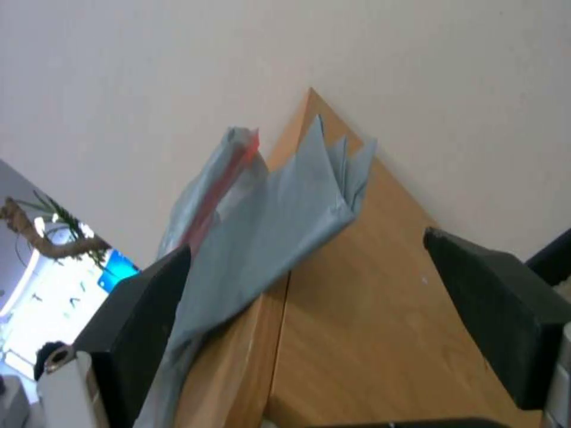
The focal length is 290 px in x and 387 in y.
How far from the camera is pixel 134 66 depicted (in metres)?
0.402

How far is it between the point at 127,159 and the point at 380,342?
0.440 meters

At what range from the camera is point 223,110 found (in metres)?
0.411

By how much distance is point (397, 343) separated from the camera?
198 millimetres

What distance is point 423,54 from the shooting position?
0.354m

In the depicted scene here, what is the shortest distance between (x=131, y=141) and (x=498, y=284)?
486 millimetres

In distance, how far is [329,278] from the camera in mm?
188

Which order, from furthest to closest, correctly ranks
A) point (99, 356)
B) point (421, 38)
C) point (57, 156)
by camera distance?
point (57, 156)
point (421, 38)
point (99, 356)

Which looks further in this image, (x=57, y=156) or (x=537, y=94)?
(x=57, y=156)

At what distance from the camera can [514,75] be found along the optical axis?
0.351 metres

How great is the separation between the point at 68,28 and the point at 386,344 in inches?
19.29

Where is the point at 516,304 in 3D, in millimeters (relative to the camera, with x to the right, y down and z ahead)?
(65, 19, 81)

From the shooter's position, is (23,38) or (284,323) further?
(23,38)

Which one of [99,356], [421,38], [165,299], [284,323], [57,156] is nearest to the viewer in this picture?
[99,356]

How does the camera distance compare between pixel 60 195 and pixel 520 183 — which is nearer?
pixel 520 183

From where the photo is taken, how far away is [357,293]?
0.653ft

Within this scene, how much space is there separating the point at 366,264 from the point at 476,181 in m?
0.284

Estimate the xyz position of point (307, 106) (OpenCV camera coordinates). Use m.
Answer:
(0.025, -0.098, 0.345)

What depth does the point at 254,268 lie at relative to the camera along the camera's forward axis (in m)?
0.149

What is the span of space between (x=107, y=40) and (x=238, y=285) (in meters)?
0.387

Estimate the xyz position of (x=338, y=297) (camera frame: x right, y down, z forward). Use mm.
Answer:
(33, 39, 184)

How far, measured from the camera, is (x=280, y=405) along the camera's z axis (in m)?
0.121

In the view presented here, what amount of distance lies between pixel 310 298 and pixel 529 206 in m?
0.424
